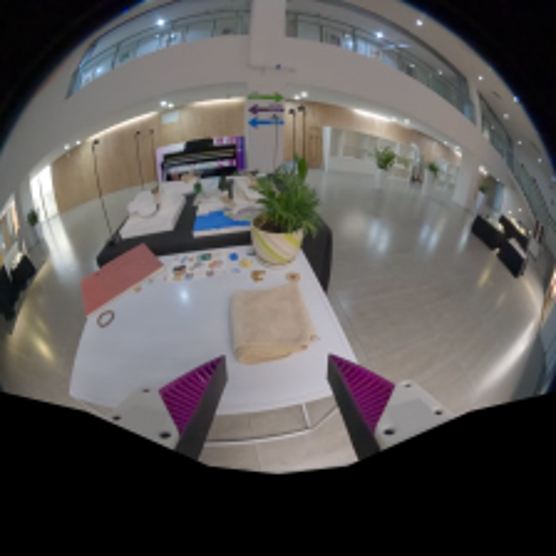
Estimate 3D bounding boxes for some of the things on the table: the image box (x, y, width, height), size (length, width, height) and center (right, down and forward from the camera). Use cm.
- beige folded towel: [231, 283, 87, 82]; [21.0, 20.2, 3.5]; [-2.1, 11.4, 55.6] cm

